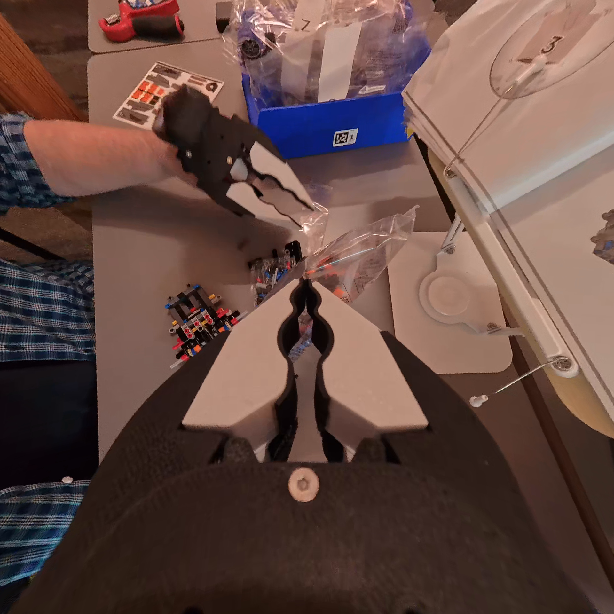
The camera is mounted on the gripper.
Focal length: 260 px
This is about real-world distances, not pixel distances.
point-to-point distance pixel column 398, row 90–pixel column 205, row 88: 37.1 centimeters
pixel column 505, row 392 depth: 36.5 centimeters
pixel column 299, row 342 camera range: 17.0 centimeters
distance camera to pixel column 51, row 32: 160.2 centimeters
which nearer pixel column 192, row 7 or pixel column 370, row 200: Pixel column 370, row 200
pixel column 299, row 342 distance from pixel column 192, row 7: 82.0 centimeters
pixel column 370, row 200 → pixel column 505, row 392 length: 35.8 centimeters
